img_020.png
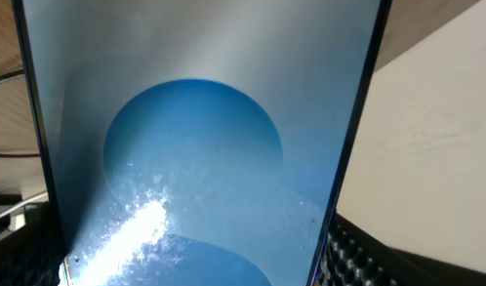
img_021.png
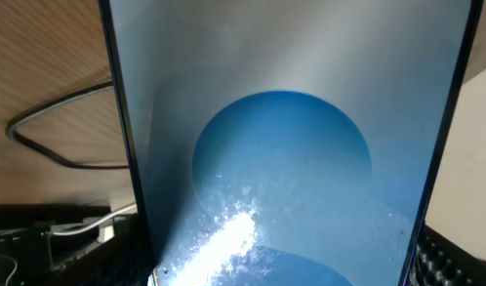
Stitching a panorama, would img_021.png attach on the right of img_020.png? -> no
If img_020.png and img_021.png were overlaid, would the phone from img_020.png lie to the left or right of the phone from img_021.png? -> left
